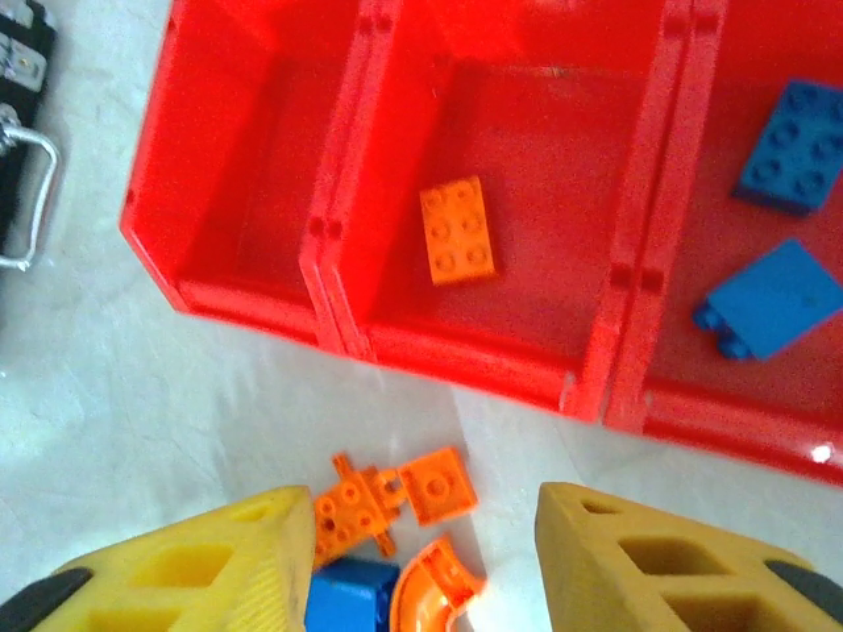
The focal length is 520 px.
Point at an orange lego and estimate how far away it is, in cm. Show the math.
Position in the image: (452, 207)
Opposite edges: (448, 183), (464, 279)
Size in the image = sqrt((464 - 448)^2 + (279 - 183)^2) = 97 px
Real size ≈ 4.9 cm
Depth = focal length * real size / size in the image = 520 * 4.9 / 97 = 26.3 cm
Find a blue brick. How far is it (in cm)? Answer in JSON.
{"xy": [792, 171], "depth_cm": 20.8}
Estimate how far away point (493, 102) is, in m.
0.274
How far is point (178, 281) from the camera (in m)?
0.286
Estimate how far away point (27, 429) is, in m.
0.385
